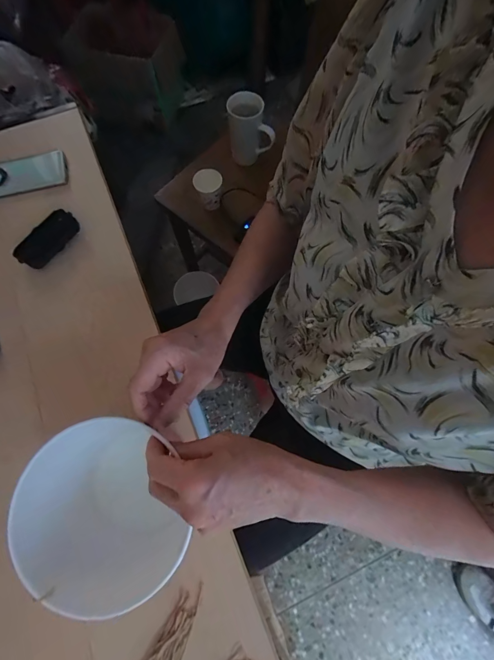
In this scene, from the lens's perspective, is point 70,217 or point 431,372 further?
point 70,217

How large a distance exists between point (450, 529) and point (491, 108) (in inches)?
12.01

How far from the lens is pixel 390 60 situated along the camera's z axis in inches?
8.52

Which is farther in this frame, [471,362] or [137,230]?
[137,230]

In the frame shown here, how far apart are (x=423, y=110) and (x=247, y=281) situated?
0.752 ft

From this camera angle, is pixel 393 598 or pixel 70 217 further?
pixel 393 598

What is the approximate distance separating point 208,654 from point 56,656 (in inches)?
6.99

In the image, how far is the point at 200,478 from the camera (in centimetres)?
23.9

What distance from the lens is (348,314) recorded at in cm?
27.1

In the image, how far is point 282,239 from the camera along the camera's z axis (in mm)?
406

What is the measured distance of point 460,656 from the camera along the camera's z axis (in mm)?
861

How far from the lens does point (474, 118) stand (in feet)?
0.559

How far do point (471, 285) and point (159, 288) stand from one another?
1147mm

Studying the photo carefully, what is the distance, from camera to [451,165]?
182mm

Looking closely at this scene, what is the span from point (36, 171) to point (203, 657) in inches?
30.79

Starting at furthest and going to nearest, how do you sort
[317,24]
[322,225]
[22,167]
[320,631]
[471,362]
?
1. [320,631]
2. [317,24]
3. [22,167]
4. [322,225]
5. [471,362]

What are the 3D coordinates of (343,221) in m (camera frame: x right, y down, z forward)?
(0.082, -0.092, 0.264)

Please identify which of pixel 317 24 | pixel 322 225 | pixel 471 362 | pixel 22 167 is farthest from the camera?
pixel 317 24

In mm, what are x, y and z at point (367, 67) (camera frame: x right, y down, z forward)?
(90, -197, 233)

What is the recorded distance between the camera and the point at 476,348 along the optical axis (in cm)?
19.3

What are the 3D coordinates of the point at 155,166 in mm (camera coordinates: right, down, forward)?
(-454, -801, 1524)

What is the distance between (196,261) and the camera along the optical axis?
1.210 m

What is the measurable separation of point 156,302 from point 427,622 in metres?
1.328
